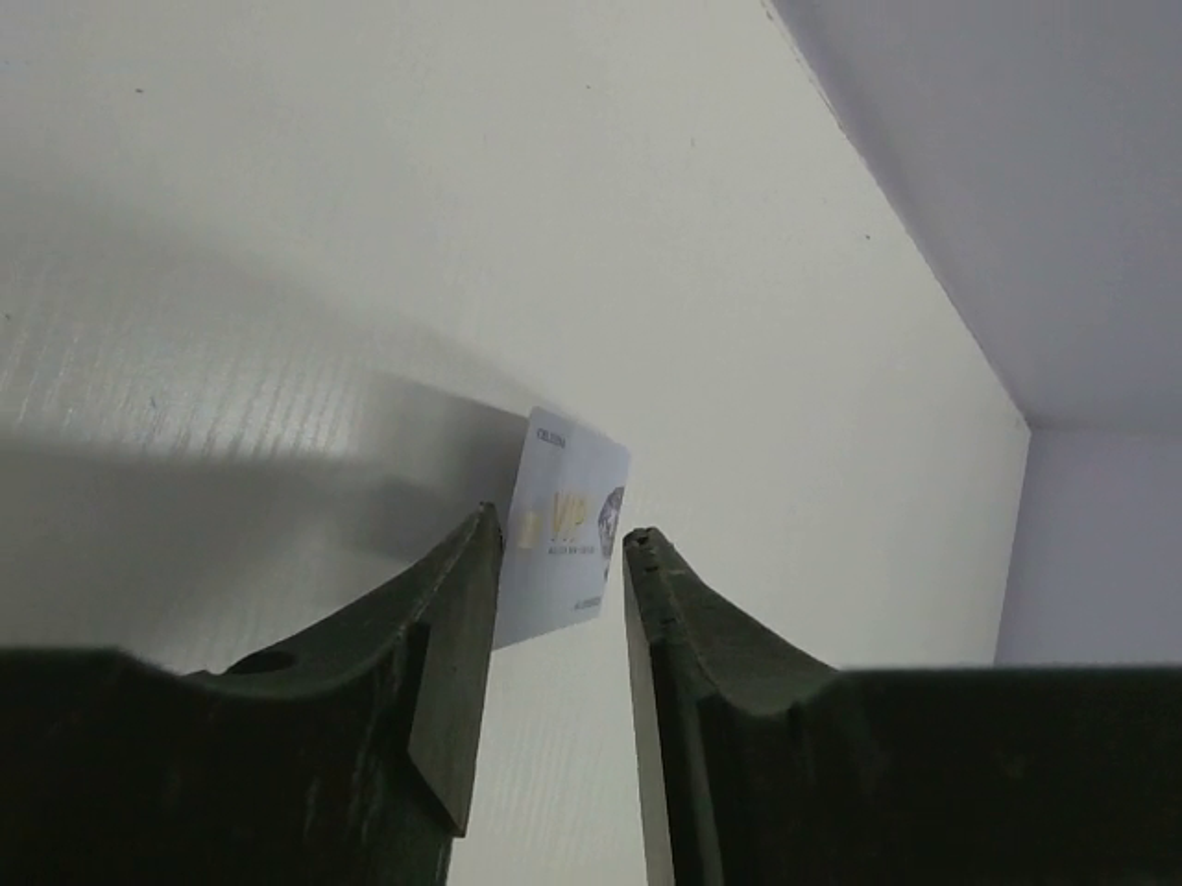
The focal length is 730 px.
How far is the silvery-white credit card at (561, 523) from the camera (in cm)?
20.8
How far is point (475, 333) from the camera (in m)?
0.182
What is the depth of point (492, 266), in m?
0.183
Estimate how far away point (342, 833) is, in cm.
6.2
